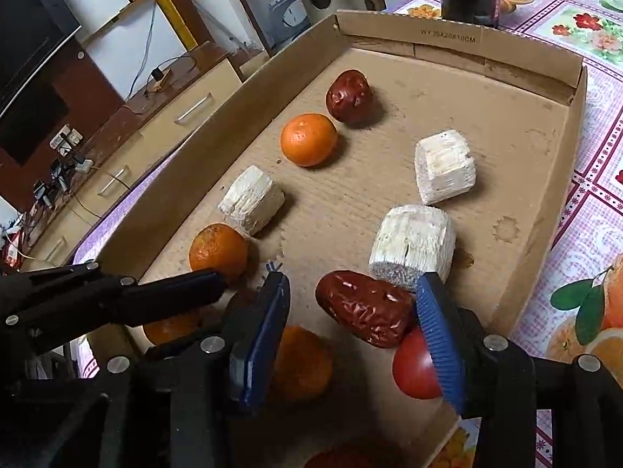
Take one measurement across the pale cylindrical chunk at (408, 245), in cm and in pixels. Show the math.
Real size ≈ 3.2 cm
Edge pixels: (376, 237), (452, 256)
Apparent size = √((452 - 376)² + (256 - 237)²) = 78 px
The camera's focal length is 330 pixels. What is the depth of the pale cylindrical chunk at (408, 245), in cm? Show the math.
Depth = focal length · real size / apparent size = 330 · 3.2 / 78 = 13.5 cm
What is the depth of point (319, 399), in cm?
12.7
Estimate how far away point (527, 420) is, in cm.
4.9
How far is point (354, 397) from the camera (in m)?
0.125
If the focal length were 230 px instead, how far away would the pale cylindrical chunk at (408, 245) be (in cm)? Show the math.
Depth = focal length · real size / apparent size = 230 · 3.2 / 78 = 9.4 cm
